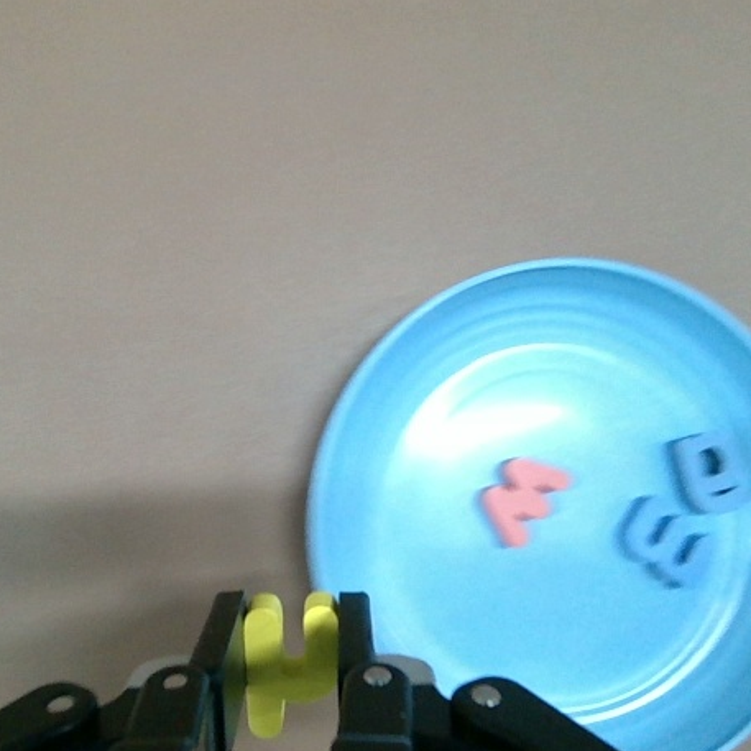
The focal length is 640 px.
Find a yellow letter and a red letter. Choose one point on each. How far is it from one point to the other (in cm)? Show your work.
Yellow letter: pixel (280, 661), depth ≈ 14.6 cm
Red letter: pixel (523, 498), depth ≈ 24.5 cm
Offset in the image plane ≈ 8.8 cm
Depth offset = 24.5 - 14.6 = 9.9 cm
Straight-line distance = √(offset in the image plane² + depth offset²) = √(8.8² + 9.9²) = 13.2 cm
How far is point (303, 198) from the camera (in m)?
0.262
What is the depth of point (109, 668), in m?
0.240
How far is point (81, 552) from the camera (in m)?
0.243
